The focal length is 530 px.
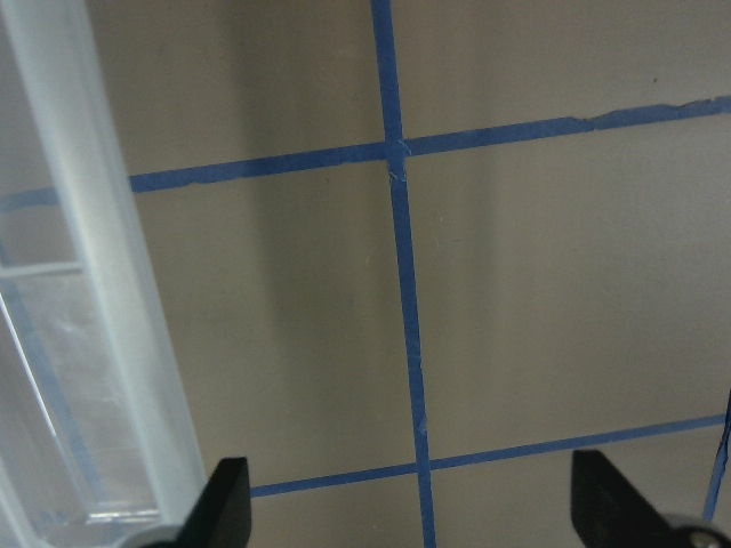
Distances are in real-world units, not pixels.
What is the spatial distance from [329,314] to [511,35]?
0.635 ft

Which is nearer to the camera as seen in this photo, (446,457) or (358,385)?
(358,385)

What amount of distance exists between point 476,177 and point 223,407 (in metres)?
0.228

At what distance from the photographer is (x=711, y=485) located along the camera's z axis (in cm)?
43.7

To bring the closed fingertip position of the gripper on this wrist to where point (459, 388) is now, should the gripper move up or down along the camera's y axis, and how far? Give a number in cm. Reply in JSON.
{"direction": "down", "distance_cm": 2.4}

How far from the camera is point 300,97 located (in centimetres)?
28.5

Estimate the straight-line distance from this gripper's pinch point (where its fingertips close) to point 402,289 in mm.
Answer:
184

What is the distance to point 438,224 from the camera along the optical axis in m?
0.321

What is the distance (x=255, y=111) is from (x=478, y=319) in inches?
7.49

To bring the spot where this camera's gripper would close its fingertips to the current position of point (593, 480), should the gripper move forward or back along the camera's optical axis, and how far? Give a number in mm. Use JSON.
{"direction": "back", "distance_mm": 28}

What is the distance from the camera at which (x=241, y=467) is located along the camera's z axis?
0.451 feet

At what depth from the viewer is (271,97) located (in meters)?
0.284

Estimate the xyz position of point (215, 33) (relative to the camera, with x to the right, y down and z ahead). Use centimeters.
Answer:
(-8.0, -12.1, 26.9)

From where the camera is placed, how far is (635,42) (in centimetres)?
28.7

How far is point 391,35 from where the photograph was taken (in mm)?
276

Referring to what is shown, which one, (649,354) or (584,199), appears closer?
(584,199)

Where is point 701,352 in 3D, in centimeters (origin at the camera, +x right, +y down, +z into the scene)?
(23.7, 5.9, 37.9)

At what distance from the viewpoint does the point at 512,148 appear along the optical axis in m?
0.306

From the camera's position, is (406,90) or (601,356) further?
(601,356)

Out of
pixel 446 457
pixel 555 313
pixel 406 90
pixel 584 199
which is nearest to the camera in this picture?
pixel 406 90

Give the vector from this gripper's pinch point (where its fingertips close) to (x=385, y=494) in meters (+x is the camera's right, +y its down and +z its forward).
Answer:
(-0.001, 0.114, 0.250)

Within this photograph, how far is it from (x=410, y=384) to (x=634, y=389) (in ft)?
0.549

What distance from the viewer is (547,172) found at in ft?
1.029

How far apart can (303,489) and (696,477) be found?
320mm

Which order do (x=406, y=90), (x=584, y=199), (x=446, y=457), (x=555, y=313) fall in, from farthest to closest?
(x=446, y=457) → (x=555, y=313) → (x=584, y=199) → (x=406, y=90)

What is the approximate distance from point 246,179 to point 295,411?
0.546 ft

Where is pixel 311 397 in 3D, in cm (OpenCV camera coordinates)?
(-4.2, 8.8, 36.6)
